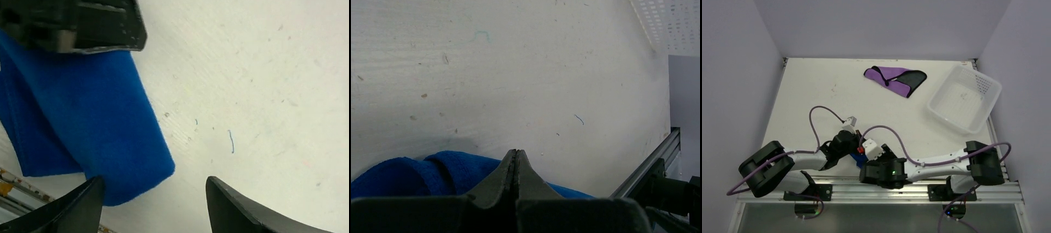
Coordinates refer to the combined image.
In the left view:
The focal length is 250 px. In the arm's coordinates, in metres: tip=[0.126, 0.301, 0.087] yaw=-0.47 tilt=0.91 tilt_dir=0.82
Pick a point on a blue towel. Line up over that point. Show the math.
Blue towel: pixel (81, 110)
Where the gripper would land: (145, 179)
Offset right in the image ≈ -0.040 m
Offset up in the image ≈ 0.044 m
Image right, in the arm's axes = (cos(yaw), sin(yaw)) = (cos(-0.47), sin(-0.47)) = (0.892, -0.453)
Image up, in the arm's axes = (-sin(yaw), cos(yaw)) = (0.453, 0.892)
Move = offset right × image right + offset up × image up = -0.040 × (0.892, -0.453) + 0.044 × (0.453, 0.892) = (-0.016, 0.057) m
Goal = tip + move = (0.126, 0.301) + (-0.016, 0.057) = (0.110, 0.358) m
Distance to move = √((-0.016)² + 0.057²) = 0.059 m
Lined up before the move (within 0.02 m)? 0.059 ≥ 0.02, so no
